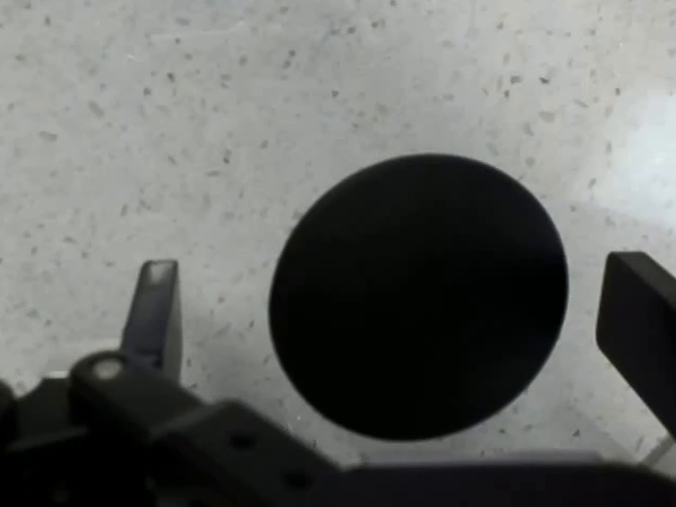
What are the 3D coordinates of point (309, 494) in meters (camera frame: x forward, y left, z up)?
(0.082, 0.003, -0.025)

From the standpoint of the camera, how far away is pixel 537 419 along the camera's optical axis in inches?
9.81

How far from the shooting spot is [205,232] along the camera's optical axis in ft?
0.678

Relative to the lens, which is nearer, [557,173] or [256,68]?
[256,68]

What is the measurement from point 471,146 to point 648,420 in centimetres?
10.8

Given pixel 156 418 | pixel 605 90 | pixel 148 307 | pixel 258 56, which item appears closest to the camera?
pixel 156 418

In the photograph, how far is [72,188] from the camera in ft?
0.639

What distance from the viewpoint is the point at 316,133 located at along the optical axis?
205 millimetres

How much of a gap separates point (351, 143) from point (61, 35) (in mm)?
79

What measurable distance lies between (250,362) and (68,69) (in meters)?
0.094

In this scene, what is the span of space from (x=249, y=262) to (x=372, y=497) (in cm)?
13.5

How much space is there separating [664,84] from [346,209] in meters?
0.123

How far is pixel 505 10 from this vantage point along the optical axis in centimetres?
20.6

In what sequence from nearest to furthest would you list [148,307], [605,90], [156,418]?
1. [156,418]
2. [148,307]
3. [605,90]

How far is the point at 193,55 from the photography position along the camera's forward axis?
191mm

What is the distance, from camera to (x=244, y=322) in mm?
217

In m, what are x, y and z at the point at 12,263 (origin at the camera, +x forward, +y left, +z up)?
(0.197, 0.085, -0.003)

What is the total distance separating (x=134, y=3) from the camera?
7.23 inches

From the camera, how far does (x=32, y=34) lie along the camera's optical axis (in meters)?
0.181

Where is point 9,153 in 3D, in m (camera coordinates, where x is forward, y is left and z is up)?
(0.188, 0.083, 0.025)

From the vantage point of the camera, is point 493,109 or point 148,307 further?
point 493,109

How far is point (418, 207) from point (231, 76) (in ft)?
0.238

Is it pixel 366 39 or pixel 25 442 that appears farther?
pixel 366 39
